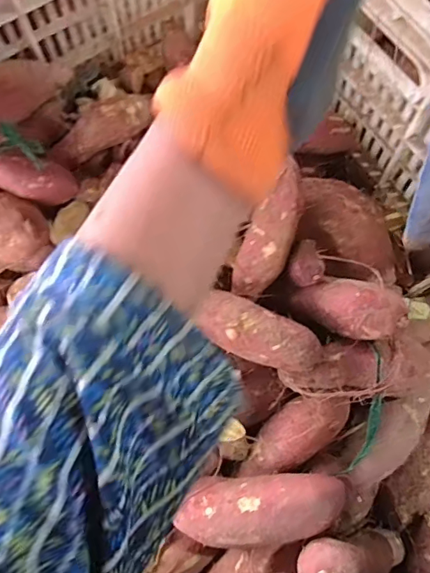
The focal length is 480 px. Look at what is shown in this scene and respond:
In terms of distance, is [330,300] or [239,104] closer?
[239,104]

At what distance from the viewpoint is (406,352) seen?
16.28 inches

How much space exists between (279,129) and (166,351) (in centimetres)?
8.9

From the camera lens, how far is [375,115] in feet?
1.48

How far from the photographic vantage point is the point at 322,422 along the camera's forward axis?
394 millimetres

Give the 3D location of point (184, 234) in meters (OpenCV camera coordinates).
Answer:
(-0.010, -0.017, 0.172)

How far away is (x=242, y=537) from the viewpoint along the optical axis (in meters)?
0.36

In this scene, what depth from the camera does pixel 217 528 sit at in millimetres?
372

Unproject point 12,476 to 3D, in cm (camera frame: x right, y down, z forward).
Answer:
(-6.6, 6.4, 15.7)

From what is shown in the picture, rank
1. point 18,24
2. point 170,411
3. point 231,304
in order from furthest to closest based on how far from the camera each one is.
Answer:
1. point 18,24
2. point 231,304
3. point 170,411

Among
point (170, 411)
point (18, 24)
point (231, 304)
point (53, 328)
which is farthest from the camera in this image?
point (18, 24)

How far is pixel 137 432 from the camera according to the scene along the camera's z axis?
0.18m

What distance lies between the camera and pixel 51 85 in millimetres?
515

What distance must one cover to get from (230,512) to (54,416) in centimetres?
26.1

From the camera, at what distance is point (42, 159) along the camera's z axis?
0.45 meters

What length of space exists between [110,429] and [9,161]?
14.46 inches

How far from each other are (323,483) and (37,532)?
0.28 meters

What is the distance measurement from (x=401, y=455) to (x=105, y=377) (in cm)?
36.7

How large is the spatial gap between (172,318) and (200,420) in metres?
0.05

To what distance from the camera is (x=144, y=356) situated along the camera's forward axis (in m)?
0.17

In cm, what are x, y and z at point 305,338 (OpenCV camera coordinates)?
(7.8, 4.6, 38.9)

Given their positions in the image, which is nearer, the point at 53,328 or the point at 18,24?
the point at 53,328

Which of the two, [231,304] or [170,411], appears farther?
[231,304]
